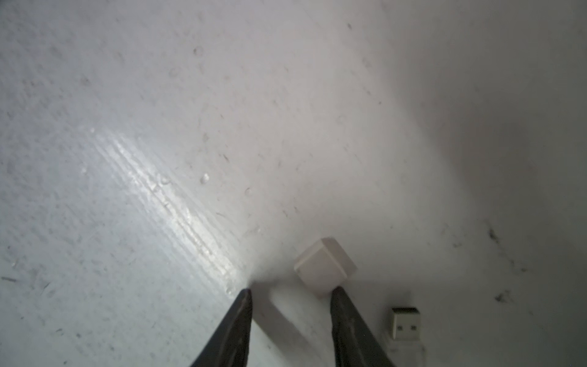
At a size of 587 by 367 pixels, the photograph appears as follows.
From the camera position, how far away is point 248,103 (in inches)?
3.32

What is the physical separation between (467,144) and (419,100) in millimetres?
27

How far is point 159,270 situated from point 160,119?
0.206 ft

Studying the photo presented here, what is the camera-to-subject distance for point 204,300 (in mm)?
97

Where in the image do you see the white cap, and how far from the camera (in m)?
(324, 267), 0.092 m

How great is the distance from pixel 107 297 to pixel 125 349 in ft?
0.087

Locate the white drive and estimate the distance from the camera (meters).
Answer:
(405,322), 0.093 meters

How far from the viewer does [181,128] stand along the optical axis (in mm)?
86

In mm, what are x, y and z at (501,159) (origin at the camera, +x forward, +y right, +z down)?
(88, 90, -9)

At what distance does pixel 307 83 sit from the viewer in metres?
0.083

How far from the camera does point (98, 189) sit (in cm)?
8.9

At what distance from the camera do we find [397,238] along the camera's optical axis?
0.093 meters

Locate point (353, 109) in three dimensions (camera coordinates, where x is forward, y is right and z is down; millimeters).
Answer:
(85, 25, -28)

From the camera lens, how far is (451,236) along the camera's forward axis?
0.092 metres

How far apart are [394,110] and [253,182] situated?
0.065m

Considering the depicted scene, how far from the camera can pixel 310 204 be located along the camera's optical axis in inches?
3.57
